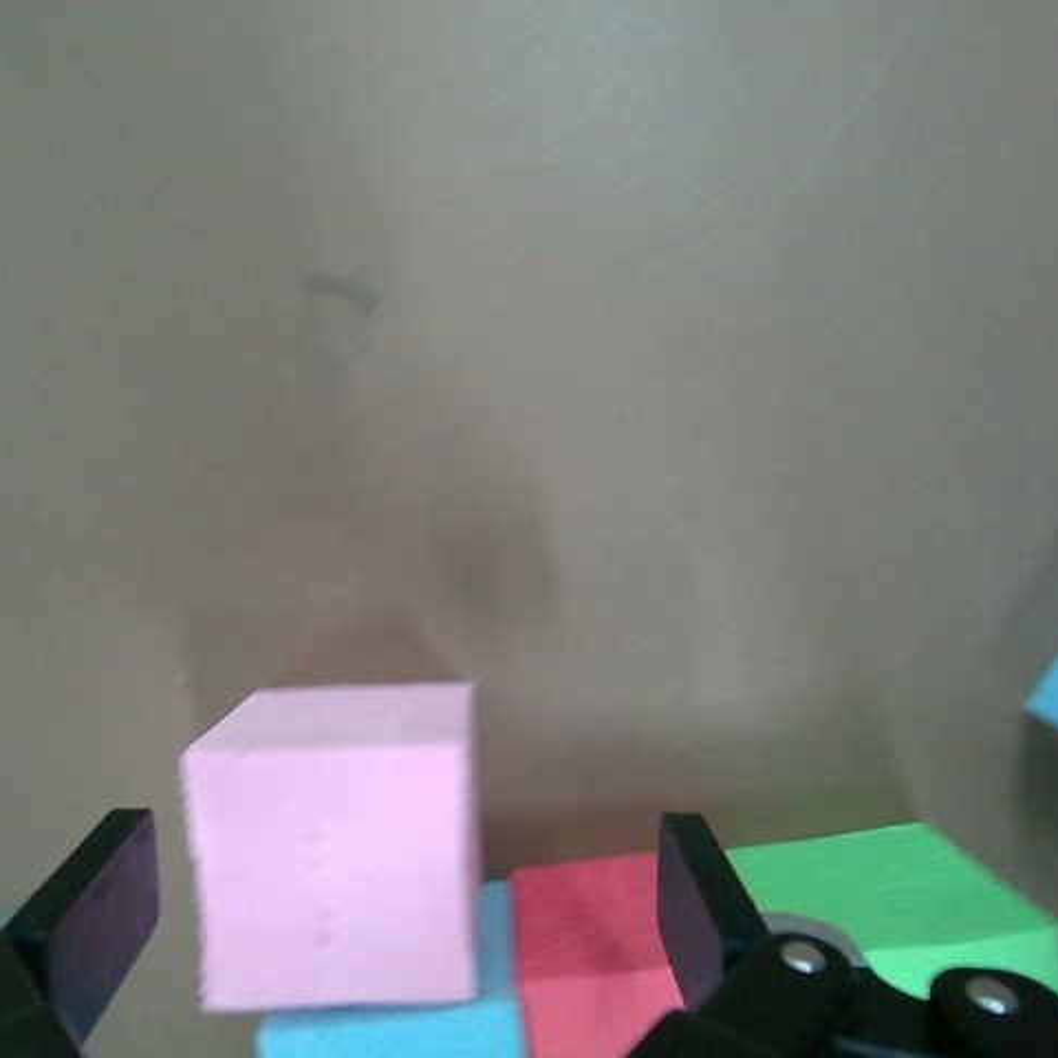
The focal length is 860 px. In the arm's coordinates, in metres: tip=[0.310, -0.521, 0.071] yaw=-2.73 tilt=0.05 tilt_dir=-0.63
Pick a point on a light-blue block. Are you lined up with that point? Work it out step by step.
Light-blue block: at (481, 1026)
Spot straight below the gripper: (415, 823)
Gap right in the picture: about 0.013 m
Gap up in the picture: about -0.049 m
Picture right, in the arm's axes = (cos(yaw), sin(yaw)) = (cos(-2.73), sin(-2.73)) = (-0.916, -0.400)
Picture up, in the arm's axes = (-sin(yaw), cos(yaw)) = (0.400, -0.916)
Move = gap right * picture right + gap up * picture up = 0.013 * (-0.916, -0.400) + (-0.049) * (0.400, -0.916) = (-0.032, 0.040) m
Target = tip + move = (0.310, -0.521) + (-0.032, 0.040) = (0.278, -0.481) m
Length of the move = sqrt((-0.032)^2 + 0.040^2) = 0.051 m
Lined up (within 0.02 m)? 0.051 >= 0.02, so no
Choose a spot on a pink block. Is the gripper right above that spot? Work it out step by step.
Pink block: at (329, 794)
Spot straight below the gripper: (415, 823)
Gap right in the picture: about -0.018 m
Gap up in the picture: about 0.006 m
Picture right, in the arm's axes = (cos(yaw), sin(yaw)) = (cos(-2.73), sin(-2.73)) = (-0.916, -0.400)
Picture up, in the arm's axes = (-sin(yaw), cos(yaw)) = (0.400, -0.916)
Move = gap right * picture right + gap up * picture up = -0.018 * (-0.916, -0.400) + 0.006 * (0.400, -0.916) = (0.019, 0.002) m
Target = tip + move = (0.310, -0.521) + (0.019, 0.002) = (0.329, -0.519) m
Length of the move = sqrt(0.019^2 + 0.002^2) = 0.019 m
Lined up (within 0.02 m)? 0.019 < 0.02, so yes
